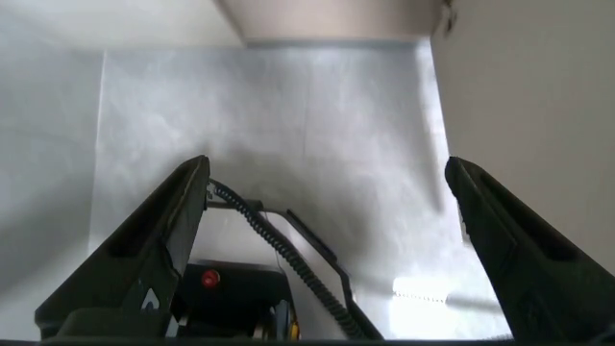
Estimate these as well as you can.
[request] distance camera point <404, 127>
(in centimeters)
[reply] Around 73.3 centimeters.
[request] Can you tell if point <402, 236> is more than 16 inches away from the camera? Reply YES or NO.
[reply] YES.
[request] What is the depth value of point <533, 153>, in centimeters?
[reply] 32.5 centimeters, roughly.
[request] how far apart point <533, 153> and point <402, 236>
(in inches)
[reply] The distance is about 16.9 inches.
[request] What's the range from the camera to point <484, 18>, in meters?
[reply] Point <484, 18> sits about 0.388 meters away.
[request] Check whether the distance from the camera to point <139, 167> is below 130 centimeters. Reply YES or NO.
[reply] YES.
